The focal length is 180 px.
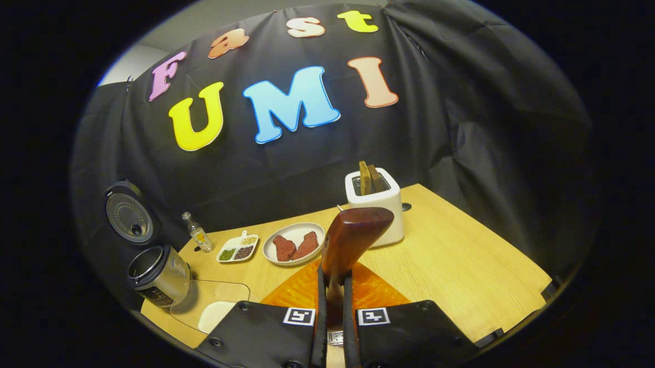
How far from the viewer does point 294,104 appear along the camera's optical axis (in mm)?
652

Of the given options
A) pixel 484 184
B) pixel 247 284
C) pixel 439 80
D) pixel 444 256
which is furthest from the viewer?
pixel 439 80

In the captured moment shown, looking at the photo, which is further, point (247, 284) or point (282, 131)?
point (282, 131)

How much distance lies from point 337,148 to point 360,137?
0.368 feet

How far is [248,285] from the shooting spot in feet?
1.187

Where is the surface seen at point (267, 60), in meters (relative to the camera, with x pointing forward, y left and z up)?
(0.580, 0.286, 0.642)

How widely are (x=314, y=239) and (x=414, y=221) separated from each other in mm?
299

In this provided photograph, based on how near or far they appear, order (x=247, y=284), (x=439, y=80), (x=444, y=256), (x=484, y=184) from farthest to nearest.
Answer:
(x=439, y=80), (x=484, y=184), (x=247, y=284), (x=444, y=256)

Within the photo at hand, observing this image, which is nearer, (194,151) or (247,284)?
(247,284)

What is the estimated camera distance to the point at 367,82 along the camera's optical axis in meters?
0.642

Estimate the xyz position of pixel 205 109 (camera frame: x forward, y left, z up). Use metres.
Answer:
(0.599, 0.568, 0.389)

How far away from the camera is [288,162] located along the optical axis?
28.33 inches

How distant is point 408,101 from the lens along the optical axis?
2.202 feet

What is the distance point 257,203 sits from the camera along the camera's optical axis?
0.757 meters

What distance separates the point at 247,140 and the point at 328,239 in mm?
717

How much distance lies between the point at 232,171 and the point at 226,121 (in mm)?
256

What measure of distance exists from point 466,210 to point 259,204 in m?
0.936

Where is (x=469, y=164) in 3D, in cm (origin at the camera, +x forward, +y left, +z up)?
(54.8, -58.4, 9.3)

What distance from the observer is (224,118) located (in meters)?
0.629

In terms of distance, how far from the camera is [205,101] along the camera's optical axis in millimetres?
583

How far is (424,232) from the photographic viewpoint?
394 millimetres

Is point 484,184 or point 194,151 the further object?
point 194,151

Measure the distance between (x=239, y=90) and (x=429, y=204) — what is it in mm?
916
